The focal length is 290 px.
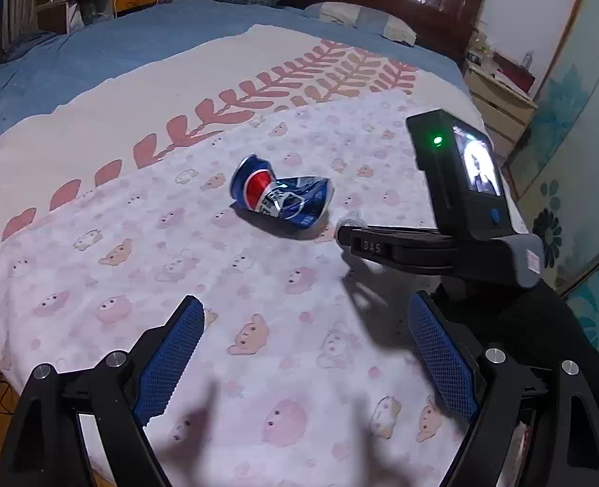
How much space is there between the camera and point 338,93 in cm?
58.2

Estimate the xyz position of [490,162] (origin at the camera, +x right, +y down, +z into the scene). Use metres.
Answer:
(0.125, -0.051, 0.158)

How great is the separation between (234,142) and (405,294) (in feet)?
0.96

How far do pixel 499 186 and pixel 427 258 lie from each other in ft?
0.24

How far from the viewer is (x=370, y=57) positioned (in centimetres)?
80.5

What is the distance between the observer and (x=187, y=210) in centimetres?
28.1

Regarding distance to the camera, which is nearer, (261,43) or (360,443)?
(360,443)

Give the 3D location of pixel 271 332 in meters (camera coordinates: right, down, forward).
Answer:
(-0.019, 0.061, 0.195)

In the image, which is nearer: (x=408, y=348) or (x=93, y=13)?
(x=408, y=348)

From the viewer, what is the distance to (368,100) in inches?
22.36

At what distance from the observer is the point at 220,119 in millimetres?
425

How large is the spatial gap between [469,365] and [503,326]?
8.5 centimetres

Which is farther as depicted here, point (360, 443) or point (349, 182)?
point (349, 182)

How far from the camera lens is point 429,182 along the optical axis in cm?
15.3

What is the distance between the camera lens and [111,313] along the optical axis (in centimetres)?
17.5

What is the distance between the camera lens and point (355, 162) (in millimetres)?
399

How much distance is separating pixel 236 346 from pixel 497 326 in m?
0.16
